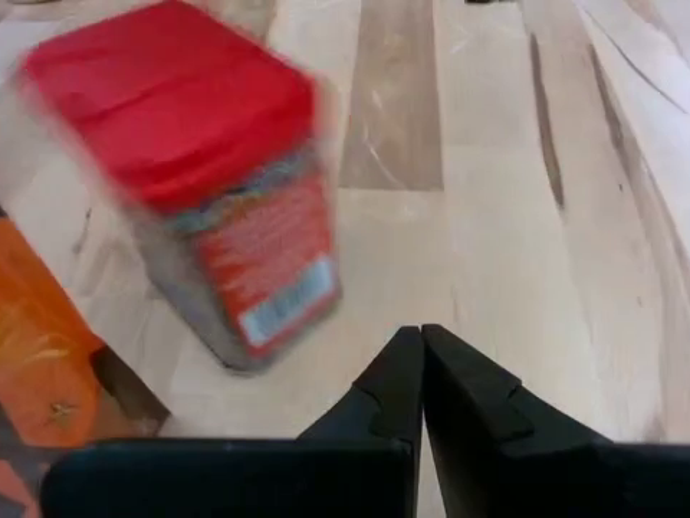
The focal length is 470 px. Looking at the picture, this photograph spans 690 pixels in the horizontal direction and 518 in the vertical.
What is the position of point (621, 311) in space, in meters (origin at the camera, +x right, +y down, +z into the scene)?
(0.094, 0.018, 0.153)

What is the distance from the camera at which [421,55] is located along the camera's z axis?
0.812ft

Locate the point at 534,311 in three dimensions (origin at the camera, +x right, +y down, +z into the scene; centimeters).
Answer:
(6.4, 1.8, 15.4)

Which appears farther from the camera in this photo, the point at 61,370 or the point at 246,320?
the point at 246,320

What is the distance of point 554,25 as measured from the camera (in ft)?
0.872

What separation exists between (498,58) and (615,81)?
6.1 centimetres

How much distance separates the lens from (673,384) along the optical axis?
13.7cm

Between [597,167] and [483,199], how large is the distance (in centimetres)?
5.6

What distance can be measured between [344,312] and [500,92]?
14.6 centimetres

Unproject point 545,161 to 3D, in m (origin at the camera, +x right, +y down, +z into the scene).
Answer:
(0.087, -0.042, 0.197)

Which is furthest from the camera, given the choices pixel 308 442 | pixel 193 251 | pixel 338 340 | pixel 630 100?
pixel 630 100

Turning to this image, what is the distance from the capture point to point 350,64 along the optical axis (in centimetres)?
24.3

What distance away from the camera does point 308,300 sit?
5.49 inches

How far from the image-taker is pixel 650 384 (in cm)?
13.7

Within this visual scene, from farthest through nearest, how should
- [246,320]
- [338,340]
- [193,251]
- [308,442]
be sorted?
[338,340] > [246,320] > [193,251] > [308,442]

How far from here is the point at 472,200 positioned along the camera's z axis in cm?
18.4

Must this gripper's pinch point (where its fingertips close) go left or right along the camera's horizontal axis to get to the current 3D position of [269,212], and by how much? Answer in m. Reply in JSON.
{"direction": "left", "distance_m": 0.032}

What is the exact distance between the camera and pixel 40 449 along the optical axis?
0.291 feet

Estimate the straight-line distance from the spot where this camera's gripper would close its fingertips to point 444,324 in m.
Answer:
0.047

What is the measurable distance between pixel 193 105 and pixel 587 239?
146 mm

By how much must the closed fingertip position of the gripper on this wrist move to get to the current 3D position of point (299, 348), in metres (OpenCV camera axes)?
(-0.029, 0.008, 0.039)

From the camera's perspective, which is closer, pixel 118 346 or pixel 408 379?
pixel 408 379

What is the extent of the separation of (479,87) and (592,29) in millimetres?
96

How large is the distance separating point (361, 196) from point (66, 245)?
0.366ft

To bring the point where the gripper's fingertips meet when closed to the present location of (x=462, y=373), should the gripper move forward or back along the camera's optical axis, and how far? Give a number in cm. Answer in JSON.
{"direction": "back", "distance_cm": 3.4}

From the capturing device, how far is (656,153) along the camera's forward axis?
0.654ft

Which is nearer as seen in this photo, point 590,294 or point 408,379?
point 408,379
